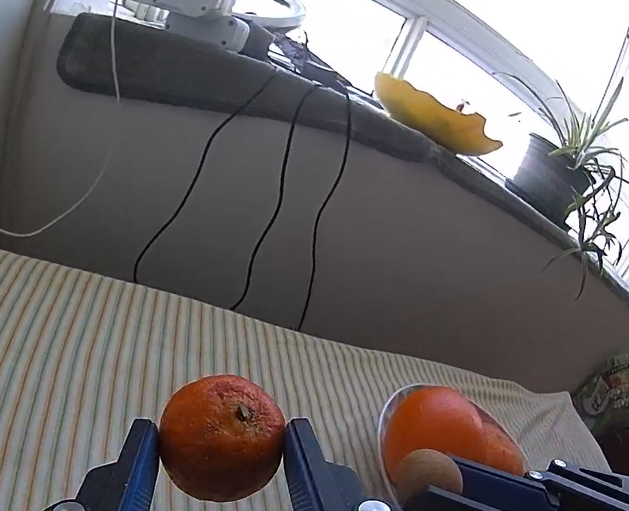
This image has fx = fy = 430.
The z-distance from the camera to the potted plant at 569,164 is 58 cm.
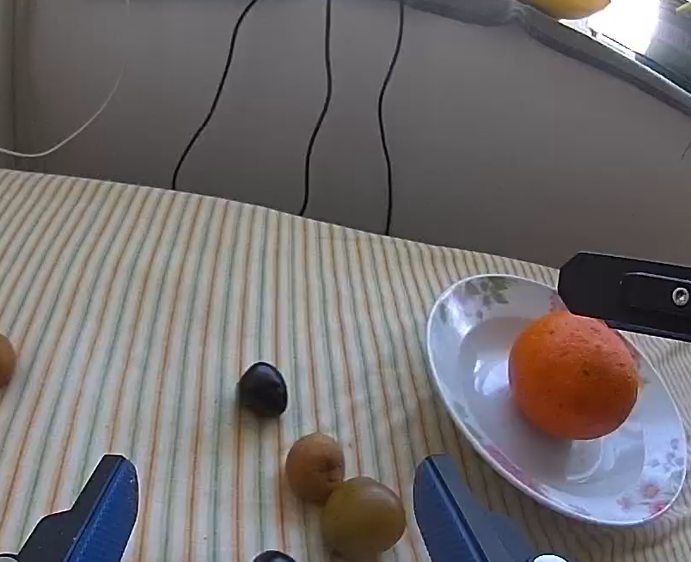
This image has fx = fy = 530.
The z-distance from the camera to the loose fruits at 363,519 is 18 cm.
